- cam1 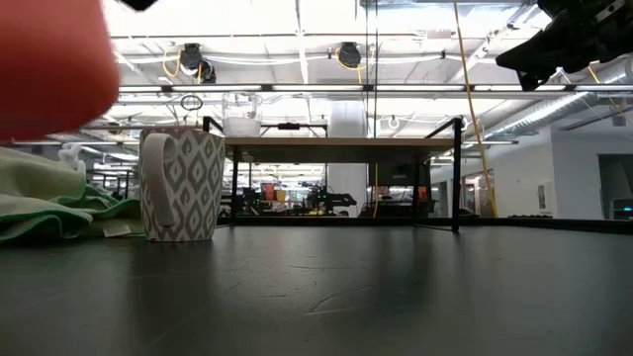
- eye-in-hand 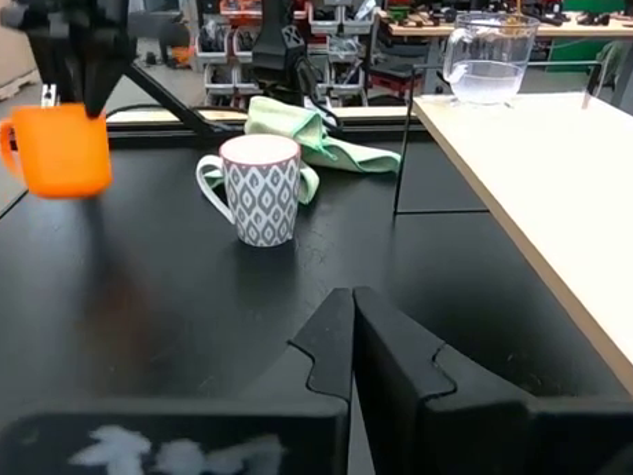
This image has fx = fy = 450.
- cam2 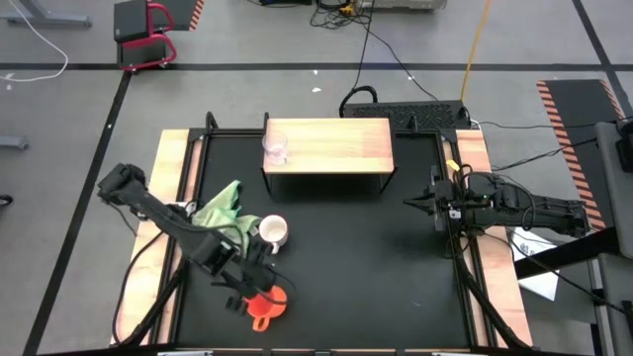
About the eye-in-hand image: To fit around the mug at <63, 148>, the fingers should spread 0.108 m.
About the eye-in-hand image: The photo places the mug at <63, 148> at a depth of 0.434 m.
